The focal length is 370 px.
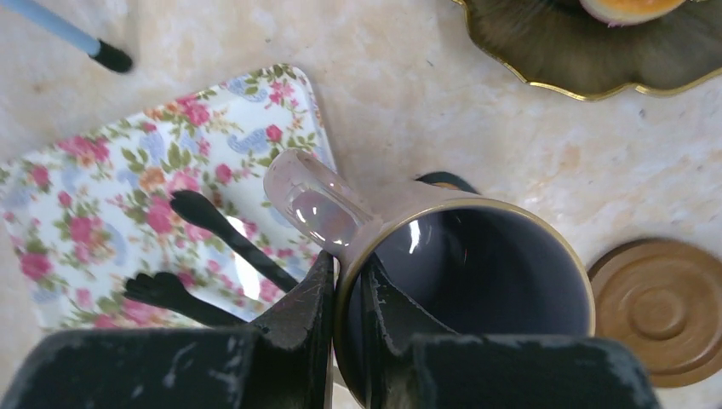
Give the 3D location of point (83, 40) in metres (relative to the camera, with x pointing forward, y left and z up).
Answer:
(0.273, 0.209, 0.125)

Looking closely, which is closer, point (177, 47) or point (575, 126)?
point (575, 126)

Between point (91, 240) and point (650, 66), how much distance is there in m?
0.453

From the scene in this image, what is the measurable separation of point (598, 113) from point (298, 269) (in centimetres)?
25.7

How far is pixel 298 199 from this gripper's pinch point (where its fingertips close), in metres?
0.031

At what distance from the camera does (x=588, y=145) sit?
269 mm

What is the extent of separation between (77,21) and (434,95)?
1.018ft

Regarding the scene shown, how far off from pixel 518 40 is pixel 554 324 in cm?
18.8

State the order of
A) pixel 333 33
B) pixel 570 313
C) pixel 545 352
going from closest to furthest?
pixel 545 352 → pixel 570 313 → pixel 333 33

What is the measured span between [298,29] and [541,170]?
21.7cm

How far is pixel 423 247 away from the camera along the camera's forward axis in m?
0.206

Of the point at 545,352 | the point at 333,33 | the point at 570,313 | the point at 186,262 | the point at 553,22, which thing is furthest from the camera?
the point at 186,262

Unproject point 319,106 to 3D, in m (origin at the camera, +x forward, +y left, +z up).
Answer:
(0.292, 0.033, 0.080)

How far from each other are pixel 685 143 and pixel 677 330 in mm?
135

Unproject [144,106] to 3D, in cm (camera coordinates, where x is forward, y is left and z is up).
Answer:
(31.1, 18.5, 8.6)

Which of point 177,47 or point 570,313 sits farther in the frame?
point 177,47

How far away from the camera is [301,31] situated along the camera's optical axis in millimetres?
289

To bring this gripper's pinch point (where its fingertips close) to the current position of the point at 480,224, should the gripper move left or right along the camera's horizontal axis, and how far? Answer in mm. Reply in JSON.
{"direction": "right", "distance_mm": 62}

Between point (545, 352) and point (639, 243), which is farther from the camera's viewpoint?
point (639, 243)

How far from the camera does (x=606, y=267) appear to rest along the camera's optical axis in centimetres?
26.6

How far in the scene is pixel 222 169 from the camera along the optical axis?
303 millimetres

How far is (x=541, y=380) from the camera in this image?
0.105ft

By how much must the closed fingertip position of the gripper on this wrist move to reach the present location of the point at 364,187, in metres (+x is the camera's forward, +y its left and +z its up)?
(0.144, -0.007, 0.036)

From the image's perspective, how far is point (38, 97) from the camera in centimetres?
32.4

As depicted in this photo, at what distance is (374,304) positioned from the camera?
0.091 metres

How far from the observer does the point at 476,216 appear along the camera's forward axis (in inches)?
7.11

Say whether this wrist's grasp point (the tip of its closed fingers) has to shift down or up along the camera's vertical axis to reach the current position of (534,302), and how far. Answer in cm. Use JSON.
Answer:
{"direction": "down", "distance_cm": 1.9}
